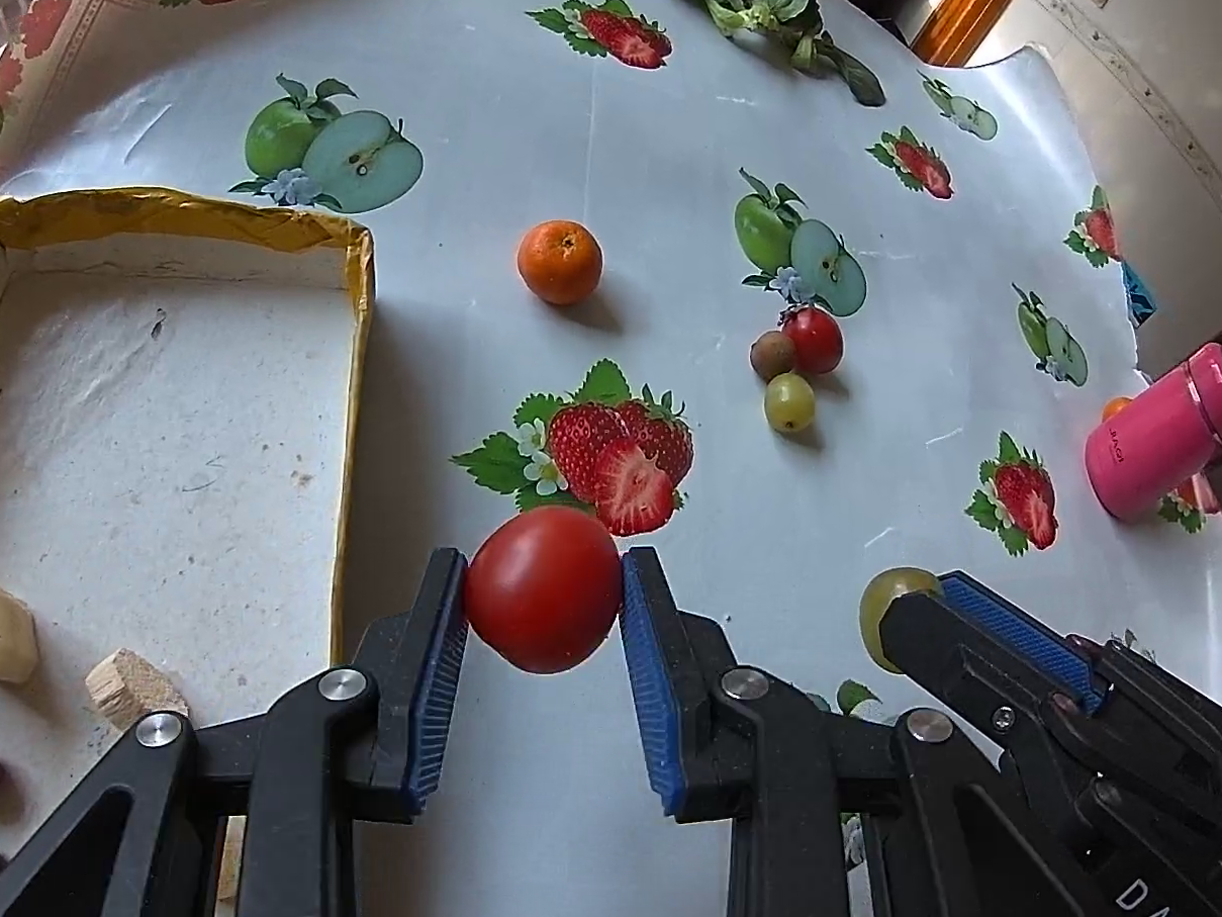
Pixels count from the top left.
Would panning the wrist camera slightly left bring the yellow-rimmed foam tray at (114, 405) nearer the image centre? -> yes
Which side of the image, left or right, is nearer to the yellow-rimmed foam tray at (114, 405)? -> left
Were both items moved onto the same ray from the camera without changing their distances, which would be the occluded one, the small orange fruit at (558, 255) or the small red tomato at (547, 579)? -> the small orange fruit
